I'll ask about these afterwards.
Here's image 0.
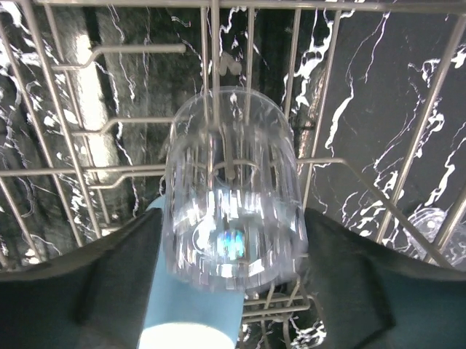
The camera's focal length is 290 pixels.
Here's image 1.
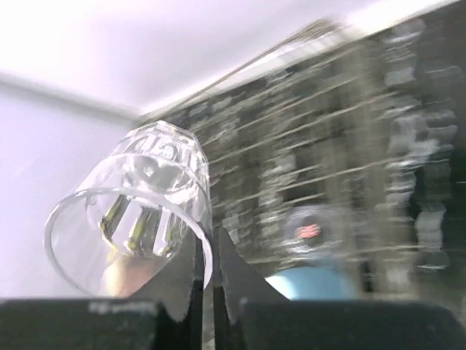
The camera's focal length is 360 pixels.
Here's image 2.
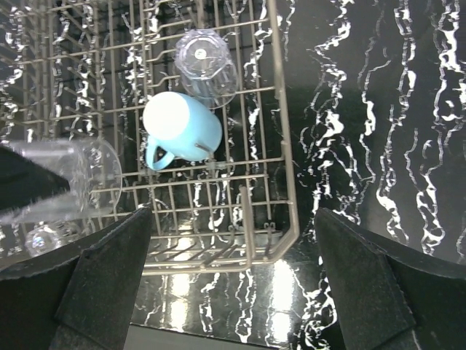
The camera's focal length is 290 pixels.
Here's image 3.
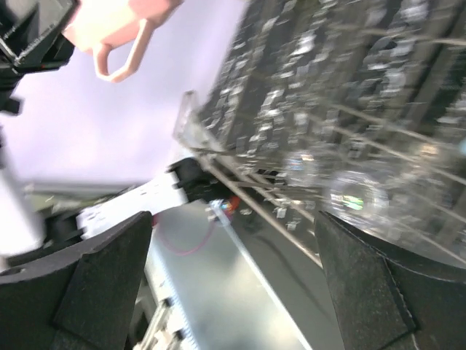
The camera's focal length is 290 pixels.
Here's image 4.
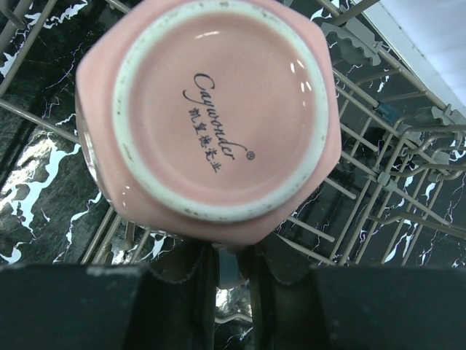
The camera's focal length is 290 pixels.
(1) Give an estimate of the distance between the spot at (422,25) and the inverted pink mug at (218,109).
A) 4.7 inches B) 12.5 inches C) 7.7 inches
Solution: B
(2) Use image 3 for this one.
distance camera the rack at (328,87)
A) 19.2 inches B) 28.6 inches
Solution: A
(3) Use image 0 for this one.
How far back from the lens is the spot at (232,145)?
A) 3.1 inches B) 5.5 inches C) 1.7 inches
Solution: B
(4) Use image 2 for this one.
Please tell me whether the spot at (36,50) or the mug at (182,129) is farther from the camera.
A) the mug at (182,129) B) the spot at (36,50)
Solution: B
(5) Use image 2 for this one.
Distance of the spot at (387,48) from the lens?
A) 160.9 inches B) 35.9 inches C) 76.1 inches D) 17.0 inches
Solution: D
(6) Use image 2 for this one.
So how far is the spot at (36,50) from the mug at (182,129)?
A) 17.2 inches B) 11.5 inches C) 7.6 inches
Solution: A
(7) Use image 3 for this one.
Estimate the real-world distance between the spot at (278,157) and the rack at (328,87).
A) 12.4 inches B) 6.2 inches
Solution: B
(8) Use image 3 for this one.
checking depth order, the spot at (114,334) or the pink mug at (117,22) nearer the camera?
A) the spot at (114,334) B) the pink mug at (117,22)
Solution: A
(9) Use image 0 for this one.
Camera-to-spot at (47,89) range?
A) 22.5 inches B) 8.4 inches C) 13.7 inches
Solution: B
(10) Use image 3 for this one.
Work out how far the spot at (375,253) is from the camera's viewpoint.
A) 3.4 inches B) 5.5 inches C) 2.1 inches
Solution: A
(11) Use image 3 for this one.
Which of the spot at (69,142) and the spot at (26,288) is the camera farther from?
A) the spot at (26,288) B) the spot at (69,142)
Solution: B
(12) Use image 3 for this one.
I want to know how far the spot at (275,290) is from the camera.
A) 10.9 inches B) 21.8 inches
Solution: B
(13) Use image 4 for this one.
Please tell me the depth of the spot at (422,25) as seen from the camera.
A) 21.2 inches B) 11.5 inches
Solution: B
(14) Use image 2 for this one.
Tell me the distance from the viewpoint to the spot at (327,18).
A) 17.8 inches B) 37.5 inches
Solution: A
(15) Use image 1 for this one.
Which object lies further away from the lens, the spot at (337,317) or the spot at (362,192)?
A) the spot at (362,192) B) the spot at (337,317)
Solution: A
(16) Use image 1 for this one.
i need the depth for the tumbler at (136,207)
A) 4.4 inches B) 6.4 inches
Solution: B
